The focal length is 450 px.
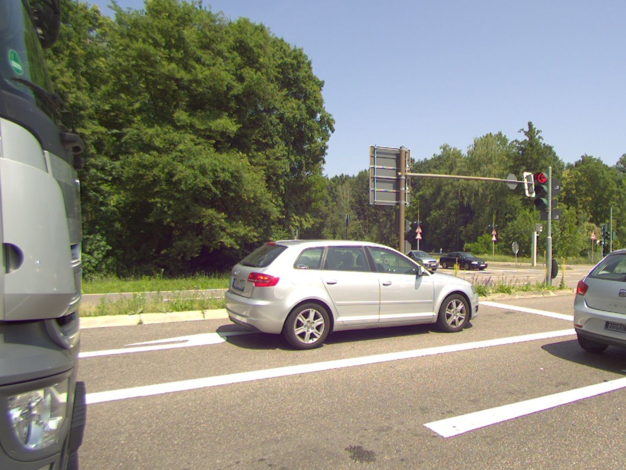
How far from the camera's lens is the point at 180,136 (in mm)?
21718

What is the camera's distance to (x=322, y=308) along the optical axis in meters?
6.23

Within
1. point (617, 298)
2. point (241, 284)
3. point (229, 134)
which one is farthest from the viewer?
point (229, 134)

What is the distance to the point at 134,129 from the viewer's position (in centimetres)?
2599

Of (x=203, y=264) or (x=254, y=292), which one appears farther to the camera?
(x=203, y=264)

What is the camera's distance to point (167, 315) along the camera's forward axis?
7.94 meters

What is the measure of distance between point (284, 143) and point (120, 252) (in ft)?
35.8

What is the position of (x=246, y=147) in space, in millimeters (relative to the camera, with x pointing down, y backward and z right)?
(-4840, -26843, -3776)

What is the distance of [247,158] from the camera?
26661 millimetres

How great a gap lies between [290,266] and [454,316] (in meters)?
2.93

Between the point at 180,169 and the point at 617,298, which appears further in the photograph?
the point at 180,169

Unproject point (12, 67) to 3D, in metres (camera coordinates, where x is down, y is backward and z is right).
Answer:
(-0.61, -1.86, -1.13)

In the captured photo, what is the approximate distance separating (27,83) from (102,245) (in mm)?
23199

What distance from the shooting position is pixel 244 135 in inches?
1029

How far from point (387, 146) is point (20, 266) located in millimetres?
22562

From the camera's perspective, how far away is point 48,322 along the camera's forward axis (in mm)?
7237

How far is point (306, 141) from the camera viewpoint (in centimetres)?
3215

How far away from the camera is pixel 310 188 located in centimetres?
3635

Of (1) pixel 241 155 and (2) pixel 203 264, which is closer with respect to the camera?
(1) pixel 241 155

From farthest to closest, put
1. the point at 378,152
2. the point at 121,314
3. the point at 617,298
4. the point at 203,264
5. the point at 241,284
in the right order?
the point at 203,264 > the point at 378,152 > the point at 121,314 > the point at 241,284 > the point at 617,298

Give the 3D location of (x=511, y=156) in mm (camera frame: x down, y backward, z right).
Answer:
(-12852, -73631, 33509)

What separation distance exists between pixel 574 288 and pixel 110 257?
73.6 feet

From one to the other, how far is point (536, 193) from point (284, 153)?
58.1 ft
